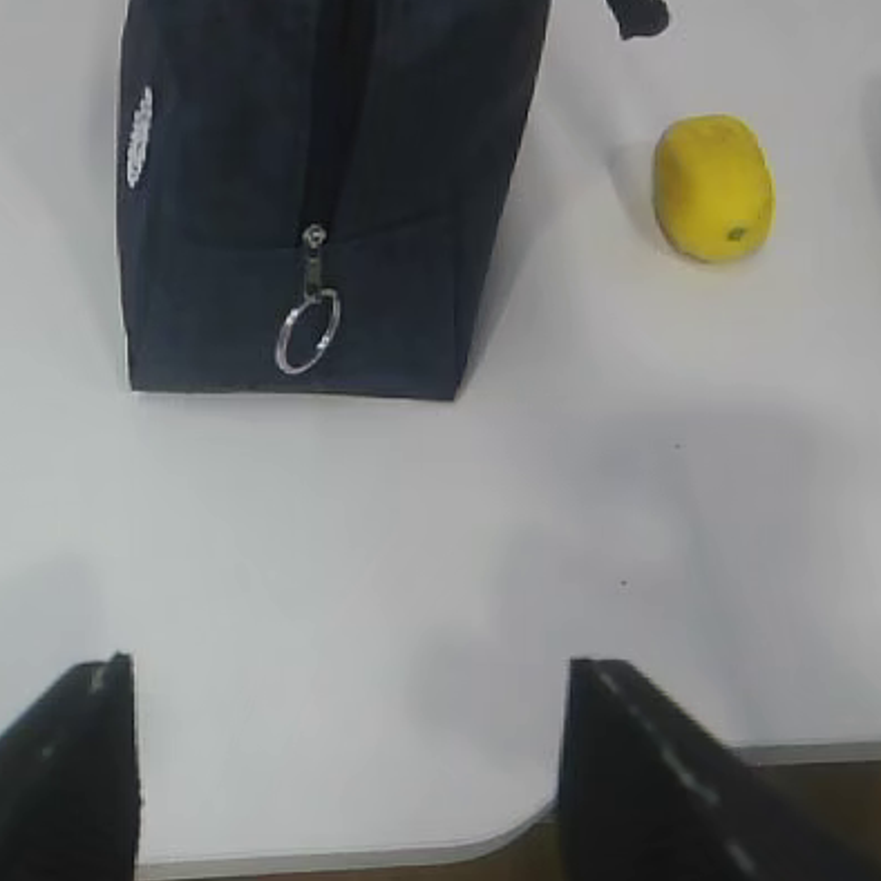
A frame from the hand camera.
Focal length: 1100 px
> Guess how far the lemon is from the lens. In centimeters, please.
46.4 centimetres
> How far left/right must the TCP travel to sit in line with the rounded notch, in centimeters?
right: 5.2 centimetres
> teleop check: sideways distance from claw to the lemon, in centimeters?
right: 15.8 centimetres
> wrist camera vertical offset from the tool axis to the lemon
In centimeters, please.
up: 1.1 centimetres
